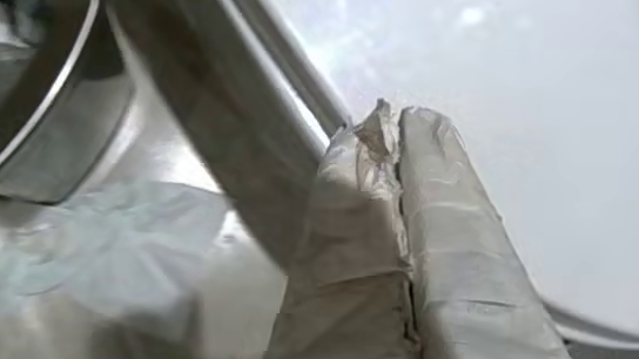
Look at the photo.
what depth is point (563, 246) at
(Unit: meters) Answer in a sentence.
Point (563, 246) appears at a camera distance of 0.387 m.

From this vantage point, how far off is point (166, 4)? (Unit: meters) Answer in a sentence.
In this image, the depth of point (166, 4) is roughly 0.834 m.

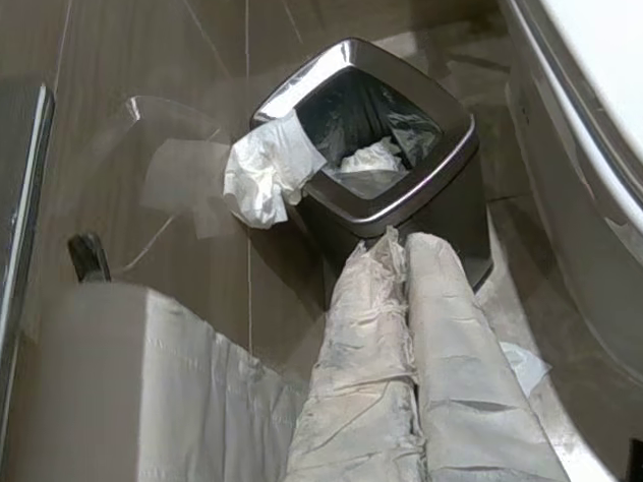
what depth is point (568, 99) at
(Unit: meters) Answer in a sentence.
Point (568, 99) appears at a camera distance of 0.496 m.

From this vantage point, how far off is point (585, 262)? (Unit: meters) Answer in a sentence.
In this image, the depth of point (585, 262) is roughly 0.772 m.

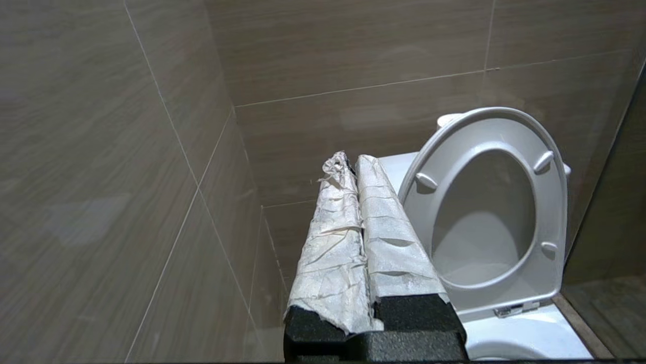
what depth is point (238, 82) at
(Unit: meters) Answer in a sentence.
Point (238, 82) appears at a camera distance of 0.770 m.

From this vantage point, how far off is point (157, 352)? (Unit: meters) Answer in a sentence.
In this image, the depth of point (157, 352) is roughly 0.320 m.

